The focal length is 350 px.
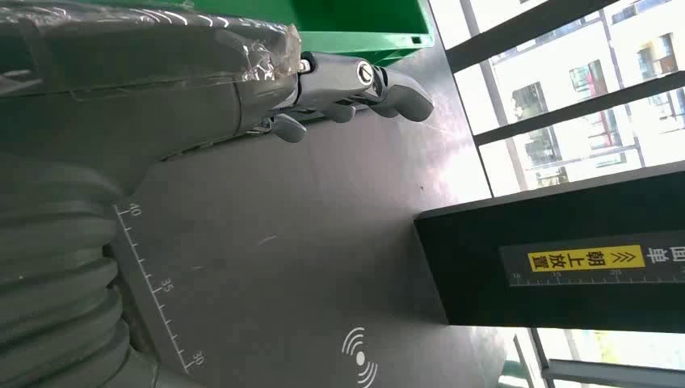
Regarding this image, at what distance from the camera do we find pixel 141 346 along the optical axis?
0.17 meters

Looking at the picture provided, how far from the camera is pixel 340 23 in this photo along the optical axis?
39.6cm
